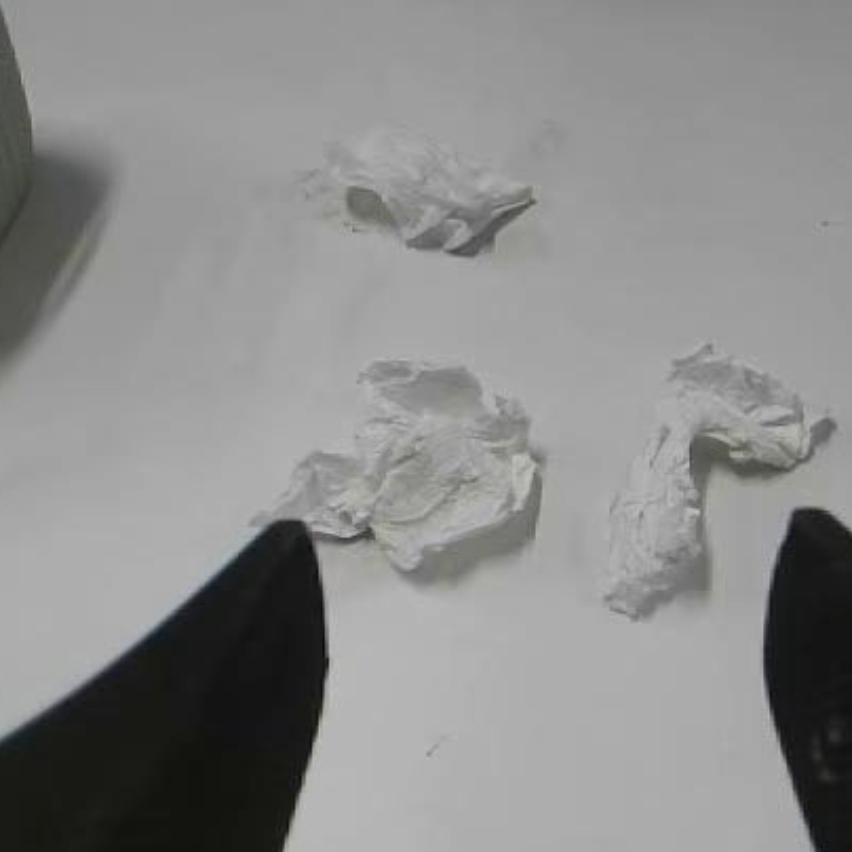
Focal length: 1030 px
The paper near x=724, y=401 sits 294 millimetres from the gripper's fingertips.
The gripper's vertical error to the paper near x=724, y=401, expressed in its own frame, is 102 millimetres down.
